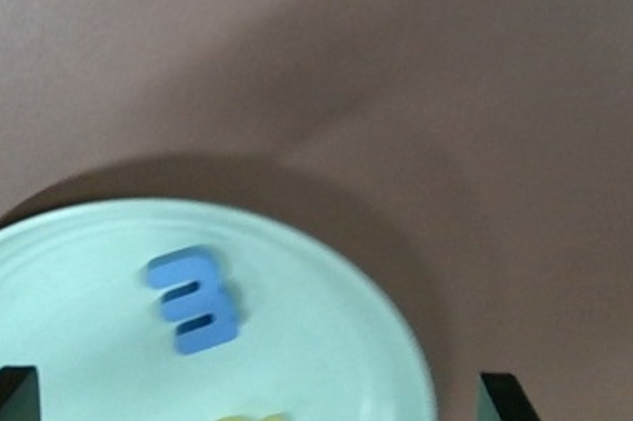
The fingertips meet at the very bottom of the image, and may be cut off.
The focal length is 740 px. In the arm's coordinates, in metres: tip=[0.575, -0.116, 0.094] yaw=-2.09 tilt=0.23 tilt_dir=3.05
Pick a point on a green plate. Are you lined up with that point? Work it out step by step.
Green plate: at (16, 322)
Going straight down, the gripper lands at: (250, 236)
Error right in the picture ≈ -0.085 m
Error up in the picture ≈ -0.033 m
Picture right, in the arm's axes = (cos(yaw), sin(yaw)) = (cos(-2.09), sin(-2.09)) = (-0.496, -0.868)
Picture up, in the arm's axes = (-sin(yaw), cos(yaw)) = (0.868, -0.496)
Move = error right × picture right + error up × picture up = -0.085 × (-0.496, -0.868) + (-0.033) × (0.868, -0.496) = (0.014, 0.090) m
Goal = tip + move = (0.575, -0.116) + (0.014, 0.090) = (0.589, -0.026) m
Distance to move = √(0.014² + 0.090²) = 0.091 m
Lined up (within 0.02 m)? 0.091 ≥ 0.02, so no
